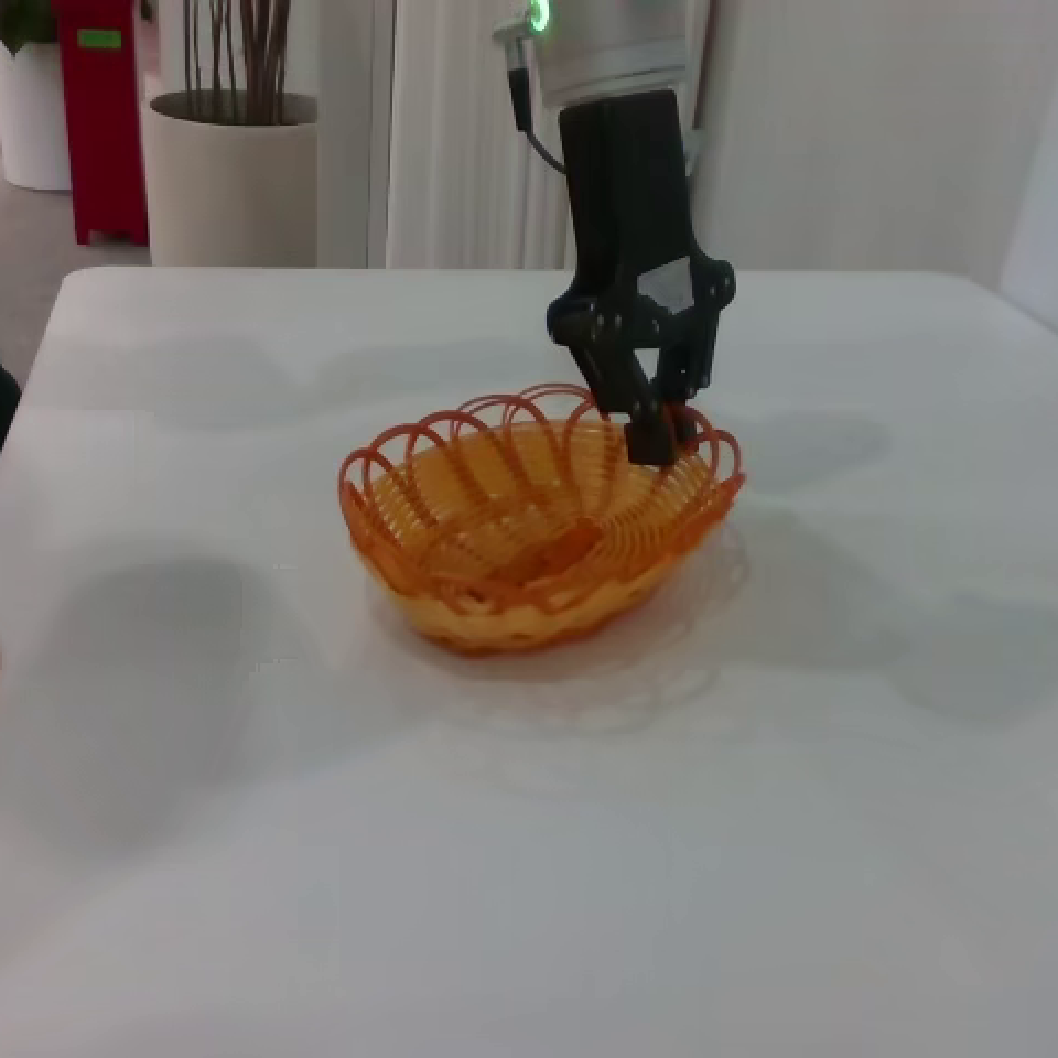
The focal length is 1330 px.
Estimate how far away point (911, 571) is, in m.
0.535
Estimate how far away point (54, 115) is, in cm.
325.1
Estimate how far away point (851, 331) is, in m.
0.791
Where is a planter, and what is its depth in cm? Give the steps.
Location: (230, 188)
Endpoints: (146, 179), (316, 179)
Apparent size = 316 - 146 = 170 px
Real size ≈ 30.5 cm
Distance from the camera = focal length * real size / apparent size = 1330 * 30.5 / 170 = 238.6 cm
